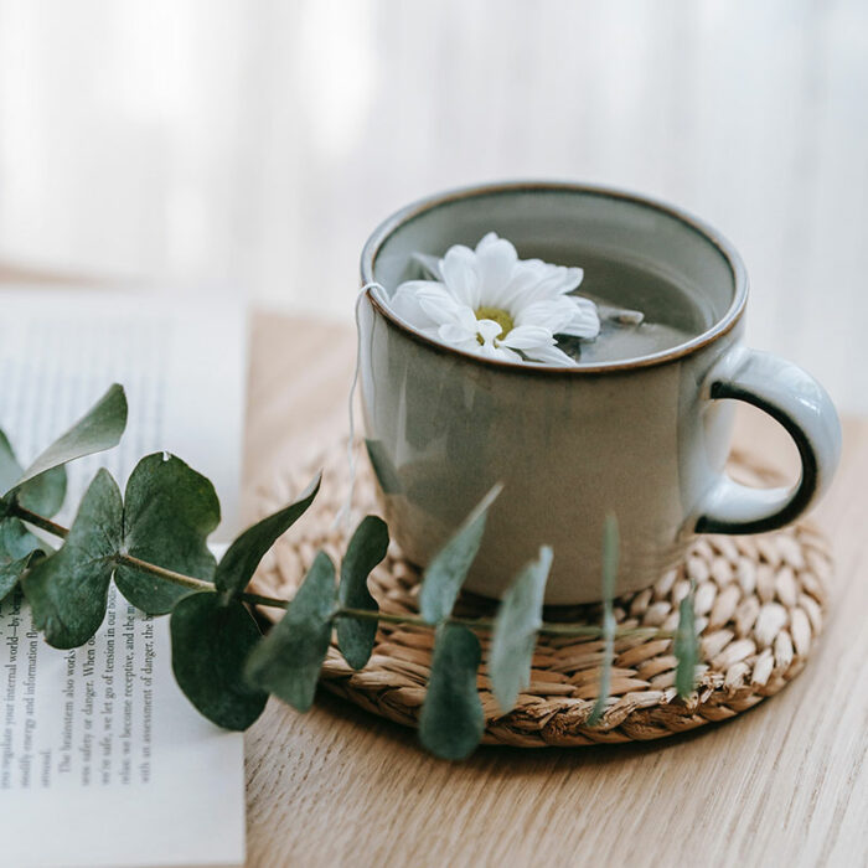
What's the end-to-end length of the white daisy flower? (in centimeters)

5.1

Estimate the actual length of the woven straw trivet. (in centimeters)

14.6

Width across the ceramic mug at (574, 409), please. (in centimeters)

11.8

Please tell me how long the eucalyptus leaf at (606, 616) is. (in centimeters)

4.4

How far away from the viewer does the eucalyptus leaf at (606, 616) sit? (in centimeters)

37.6

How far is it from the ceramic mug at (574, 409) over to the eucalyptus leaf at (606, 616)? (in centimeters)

5.9

